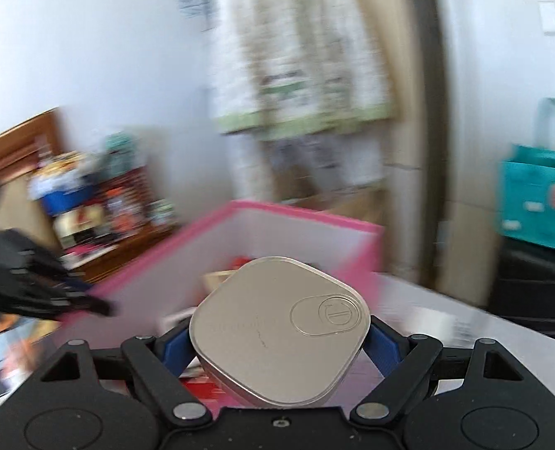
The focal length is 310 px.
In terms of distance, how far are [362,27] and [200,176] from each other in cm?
98.7

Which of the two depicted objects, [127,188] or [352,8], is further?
[127,188]

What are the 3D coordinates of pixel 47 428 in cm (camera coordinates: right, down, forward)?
(-4.6, 3.9, 3.8)

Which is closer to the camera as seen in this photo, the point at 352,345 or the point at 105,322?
the point at 352,345

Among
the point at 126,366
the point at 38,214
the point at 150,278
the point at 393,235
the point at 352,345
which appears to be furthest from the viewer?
the point at 393,235

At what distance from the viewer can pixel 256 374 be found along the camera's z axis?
9.3 centimetres

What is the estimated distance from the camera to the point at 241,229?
0.444 metres

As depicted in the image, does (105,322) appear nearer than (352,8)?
Yes

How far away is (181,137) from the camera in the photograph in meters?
1.351

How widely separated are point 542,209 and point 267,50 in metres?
0.814

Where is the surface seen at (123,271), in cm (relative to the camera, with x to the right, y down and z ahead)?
(-17.1, 4.9, 31.1)

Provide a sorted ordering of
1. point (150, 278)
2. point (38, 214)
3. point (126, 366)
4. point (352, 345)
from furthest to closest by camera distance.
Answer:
point (38, 214) > point (150, 278) > point (352, 345) > point (126, 366)

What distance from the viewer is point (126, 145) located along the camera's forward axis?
1.109 metres

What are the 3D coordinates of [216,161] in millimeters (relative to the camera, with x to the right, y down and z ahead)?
(-297, -312, 1484)

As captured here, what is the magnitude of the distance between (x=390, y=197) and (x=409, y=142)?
259 millimetres

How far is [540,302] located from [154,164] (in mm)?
1501

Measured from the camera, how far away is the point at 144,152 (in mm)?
1269

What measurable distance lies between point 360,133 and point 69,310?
1.055 meters

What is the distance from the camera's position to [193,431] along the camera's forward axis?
0.048 metres

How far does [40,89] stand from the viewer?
90.6 centimetres

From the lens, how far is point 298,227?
37.4 cm

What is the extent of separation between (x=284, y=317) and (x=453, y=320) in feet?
0.955

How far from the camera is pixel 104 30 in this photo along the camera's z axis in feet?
3.185
